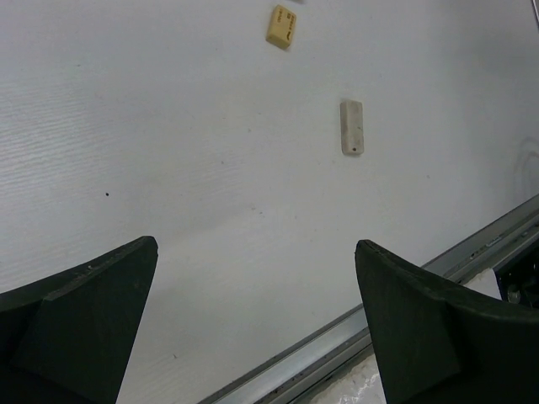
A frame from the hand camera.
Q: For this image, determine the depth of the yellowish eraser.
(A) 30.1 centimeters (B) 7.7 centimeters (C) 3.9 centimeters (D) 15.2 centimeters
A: A
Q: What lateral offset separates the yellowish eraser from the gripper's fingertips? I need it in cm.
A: 1.9 centimeters to the right
